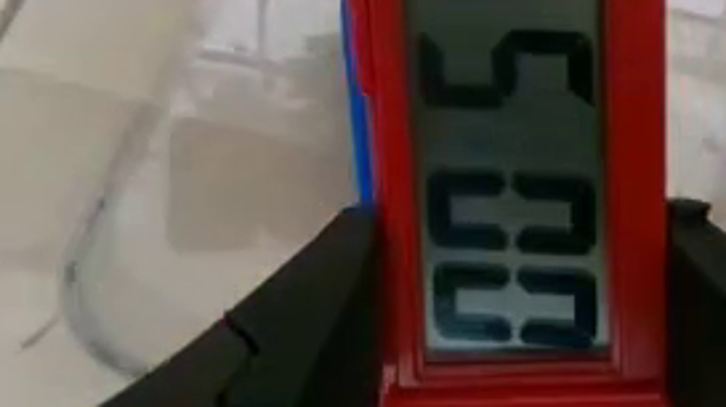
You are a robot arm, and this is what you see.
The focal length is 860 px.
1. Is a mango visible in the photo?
No, there is no mango visible in the photo.
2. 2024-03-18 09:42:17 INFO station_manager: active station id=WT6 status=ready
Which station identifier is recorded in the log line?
The recorded station identifier is WT6.
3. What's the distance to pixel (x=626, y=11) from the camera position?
It's 84 mm away.
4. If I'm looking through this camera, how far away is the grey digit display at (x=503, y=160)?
Depth: 93 mm.
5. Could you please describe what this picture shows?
The picture shows a red device with dark digits on a grey screen, positioned between black gripper fingers above a pale, blurry surface.
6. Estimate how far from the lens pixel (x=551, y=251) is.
It's 95 mm away.
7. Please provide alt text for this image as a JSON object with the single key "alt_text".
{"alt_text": "A red device with a grey digit display between two black gripper fingers"}
